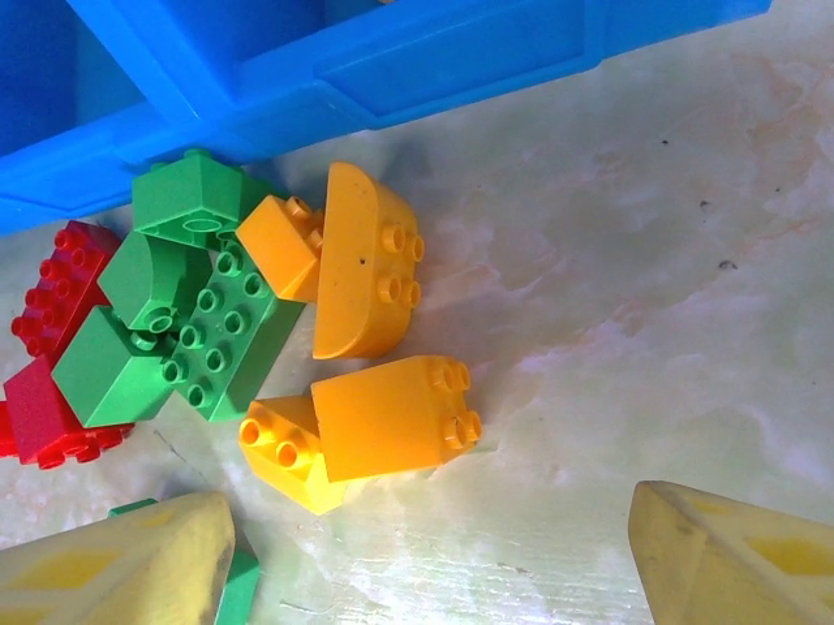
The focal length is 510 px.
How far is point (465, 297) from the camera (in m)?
0.17
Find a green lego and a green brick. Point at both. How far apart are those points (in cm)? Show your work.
Green lego: pixel (106, 374), depth ≈ 19.7 cm
Green brick: pixel (192, 201), depth ≈ 16.4 cm
Offset in the image plane ≈ 7.8 cm
Depth offset = 19.7 - 16.4 = 3.3 cm
Total distance = sqrt(offset in the image plane^2 + depth offset^2) = sqrt(7.8^2 + 3.3^2) = 8.5 cm
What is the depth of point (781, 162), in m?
0.14
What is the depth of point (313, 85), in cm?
14.1
